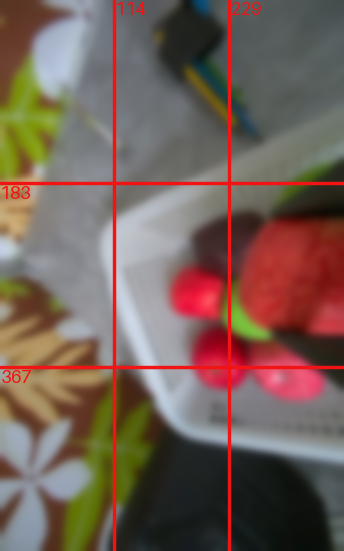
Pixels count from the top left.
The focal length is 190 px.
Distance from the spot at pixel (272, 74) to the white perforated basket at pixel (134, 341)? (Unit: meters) 0.33
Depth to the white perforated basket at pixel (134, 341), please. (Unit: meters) 0.22
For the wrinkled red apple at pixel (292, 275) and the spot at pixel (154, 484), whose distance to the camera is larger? spot at pixel (154, 484)
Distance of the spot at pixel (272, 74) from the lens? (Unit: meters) 0.21
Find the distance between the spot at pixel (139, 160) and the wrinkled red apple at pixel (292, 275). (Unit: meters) 0.29
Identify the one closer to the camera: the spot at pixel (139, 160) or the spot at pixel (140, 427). spot at pixel (139, 160)
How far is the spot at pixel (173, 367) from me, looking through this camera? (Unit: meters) 0.25
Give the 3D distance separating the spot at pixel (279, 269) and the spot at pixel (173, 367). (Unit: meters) 0.21
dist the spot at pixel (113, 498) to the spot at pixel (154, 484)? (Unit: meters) 0.15
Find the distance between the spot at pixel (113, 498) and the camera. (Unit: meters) 0.28
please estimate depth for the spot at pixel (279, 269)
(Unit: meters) 0.08
